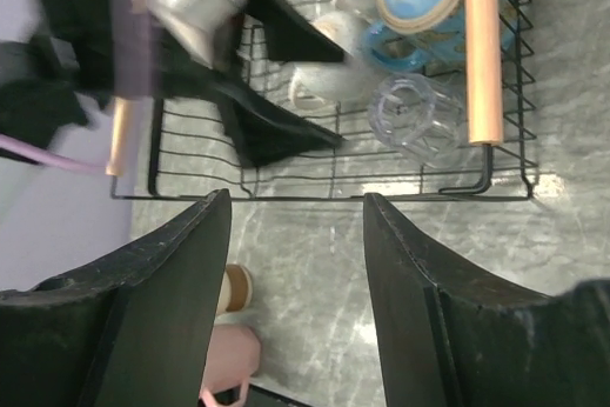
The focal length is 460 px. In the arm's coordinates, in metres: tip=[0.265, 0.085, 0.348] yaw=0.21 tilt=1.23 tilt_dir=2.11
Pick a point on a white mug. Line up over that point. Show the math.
White mug: pixel (319, 85)
Going straight down, the gripper lands at: (575, 234)
Offset right in the image ≈ -0.203 m
Offset up in the image ≈ 0.157 m
Image right, in the arm's axes = (cos(yaw), sin(yaw)) = (cos(0.21), sin(0.21)) = (0.978, 0.208)
Image up, in the arm's axes = (-sin(yaw), cos(yaw)) = (-0.208, 0.978)
Move = offset right × image right + offset up × image up = -0.203 × (0.978, 0.208) + 0.157 × (-0.208, 0.978) = (-0.231, 0.111) m
Goal = tip + move = (0.265, 0.085) + (-0.231, 0.111) = (0.034, 0.196) m
Distance to move = √((-0.231)² + 0.111²) = 0.256 m
Lined up already (within 0.02 m)? 0.256 ≥ 0.02, so no
